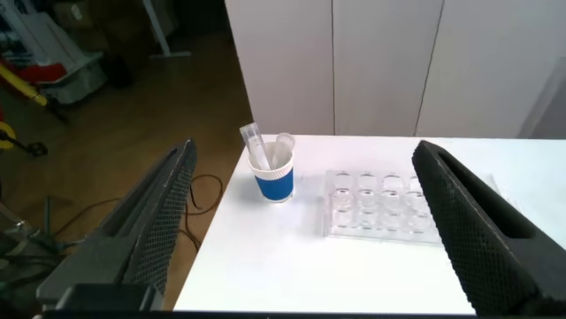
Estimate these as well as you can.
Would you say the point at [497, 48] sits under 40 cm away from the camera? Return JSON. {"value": false}
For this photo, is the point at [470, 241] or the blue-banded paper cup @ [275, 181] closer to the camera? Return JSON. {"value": "point at [470, 241]"}
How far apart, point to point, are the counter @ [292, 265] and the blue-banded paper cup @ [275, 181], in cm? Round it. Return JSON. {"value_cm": 13}
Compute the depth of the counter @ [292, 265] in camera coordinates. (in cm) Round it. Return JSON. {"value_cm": 43}
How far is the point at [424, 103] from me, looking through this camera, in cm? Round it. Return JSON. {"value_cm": 127}
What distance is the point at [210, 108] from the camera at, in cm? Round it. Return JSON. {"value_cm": 229}
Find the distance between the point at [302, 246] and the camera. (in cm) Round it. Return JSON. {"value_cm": 45}
